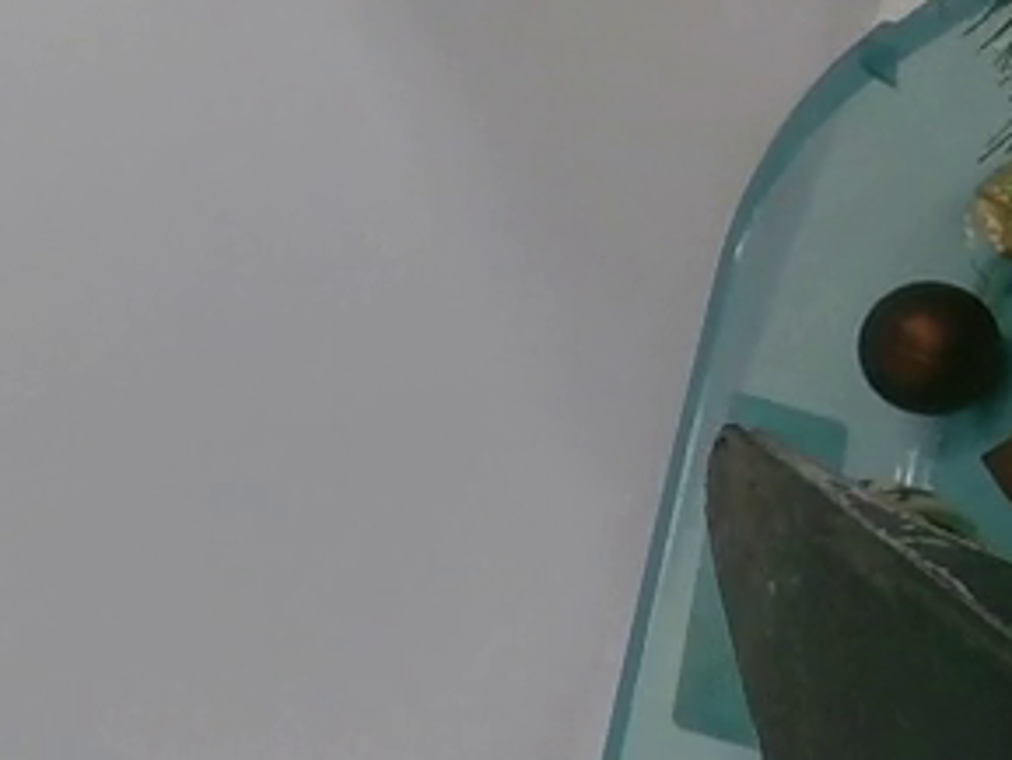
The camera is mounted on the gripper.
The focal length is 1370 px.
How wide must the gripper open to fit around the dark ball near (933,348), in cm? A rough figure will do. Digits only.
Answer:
5
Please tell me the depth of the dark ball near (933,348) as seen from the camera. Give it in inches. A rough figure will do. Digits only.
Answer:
18
